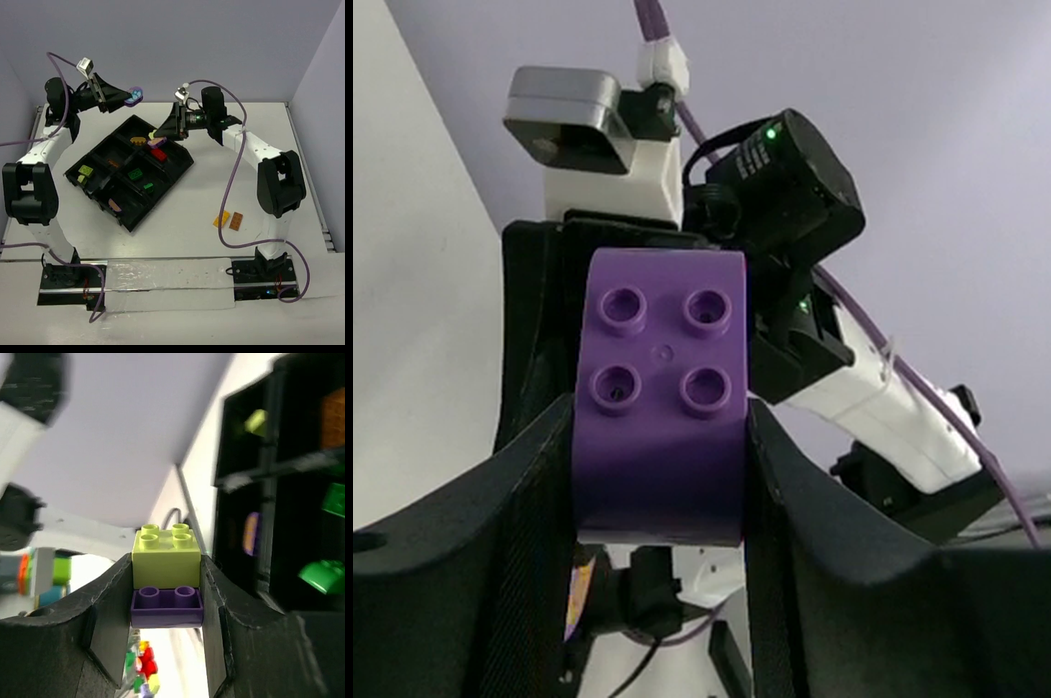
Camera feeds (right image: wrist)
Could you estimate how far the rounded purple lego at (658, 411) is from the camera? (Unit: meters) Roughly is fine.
It's about 0.13 meters away.
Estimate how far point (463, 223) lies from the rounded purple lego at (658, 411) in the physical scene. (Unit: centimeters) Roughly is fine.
About 70 centimeters, straight-line.
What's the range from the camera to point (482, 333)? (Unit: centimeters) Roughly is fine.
It's about 74 centimeters away.
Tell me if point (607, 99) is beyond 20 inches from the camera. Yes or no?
no
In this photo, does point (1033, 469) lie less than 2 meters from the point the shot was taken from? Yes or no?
yes
